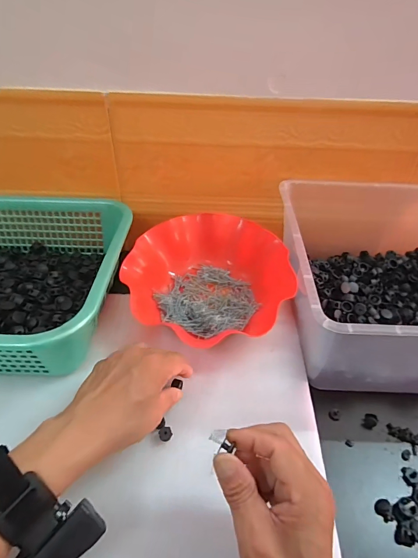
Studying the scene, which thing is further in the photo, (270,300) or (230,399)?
(270,300)

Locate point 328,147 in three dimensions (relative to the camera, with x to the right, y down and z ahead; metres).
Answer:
(0.176, -0.194, 0.522)

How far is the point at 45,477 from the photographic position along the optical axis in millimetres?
256

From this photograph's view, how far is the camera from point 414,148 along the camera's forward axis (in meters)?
0.526

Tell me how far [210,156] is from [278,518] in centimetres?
45.4

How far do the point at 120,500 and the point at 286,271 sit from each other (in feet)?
1.067

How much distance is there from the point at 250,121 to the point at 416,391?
412 mm

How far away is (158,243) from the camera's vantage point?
54.6cm

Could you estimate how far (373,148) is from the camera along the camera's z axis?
0.528 metres

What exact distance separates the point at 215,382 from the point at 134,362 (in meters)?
0.136

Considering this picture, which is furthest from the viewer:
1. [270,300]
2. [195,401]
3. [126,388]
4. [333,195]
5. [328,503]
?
[333,195]

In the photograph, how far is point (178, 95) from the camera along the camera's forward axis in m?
0.473

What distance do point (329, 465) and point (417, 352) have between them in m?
0.152

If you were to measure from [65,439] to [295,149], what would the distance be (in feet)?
1.550

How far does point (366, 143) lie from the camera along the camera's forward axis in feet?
1.710

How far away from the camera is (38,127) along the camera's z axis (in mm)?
505

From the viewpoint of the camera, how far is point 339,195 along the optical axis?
548mm

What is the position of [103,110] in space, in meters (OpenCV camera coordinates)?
(-0.145, -0.232, 0.490)

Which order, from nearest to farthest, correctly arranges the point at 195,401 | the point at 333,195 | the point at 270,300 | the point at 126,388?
the point at 126,388 < the point at 195,401 < the point at 270,300 < the point at 333,195

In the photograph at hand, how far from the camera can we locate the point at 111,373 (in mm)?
323

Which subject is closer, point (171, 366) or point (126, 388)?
point (126, 388)

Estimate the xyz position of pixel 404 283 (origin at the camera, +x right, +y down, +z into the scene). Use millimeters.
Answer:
(309, 8, 561)

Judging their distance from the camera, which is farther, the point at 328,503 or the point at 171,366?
the point at 171,366
